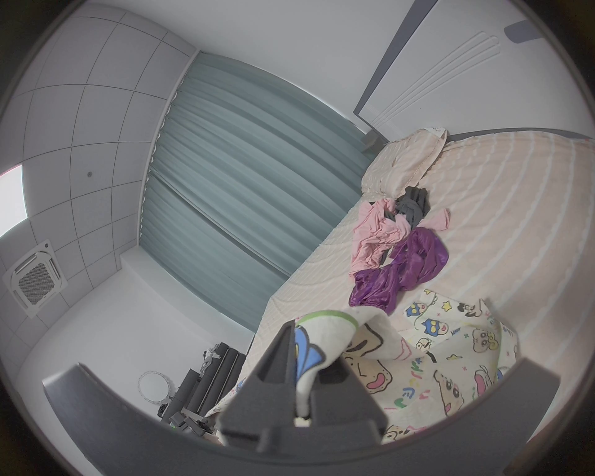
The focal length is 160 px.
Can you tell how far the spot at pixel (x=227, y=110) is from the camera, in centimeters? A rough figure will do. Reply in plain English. The range from the camera to the spot at pixel (x=227, y=110) is 133 centimeters.
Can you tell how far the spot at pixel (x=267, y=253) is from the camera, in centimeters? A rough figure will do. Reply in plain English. The range from the camera to the spot at pixel (x=267, y=253) is 190 centimeters.
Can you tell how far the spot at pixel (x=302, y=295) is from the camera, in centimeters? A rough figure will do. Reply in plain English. The range from the camera to the spot at pixel (x=302, y=295) is 103 centimeters.
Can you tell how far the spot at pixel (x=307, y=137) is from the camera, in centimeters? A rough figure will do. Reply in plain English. The range from the camera to the spot at pixel (x=307, y=137) is 136 centimeters.
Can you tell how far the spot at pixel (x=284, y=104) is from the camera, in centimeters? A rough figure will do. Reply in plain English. The range from the camera to the spot at pixel (x=284, y=104) is 126 centimeters.
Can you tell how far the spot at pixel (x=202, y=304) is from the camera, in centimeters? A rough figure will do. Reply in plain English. The range from the camera to the spot at pixel (x=202, y=304) is 244 centimeters.
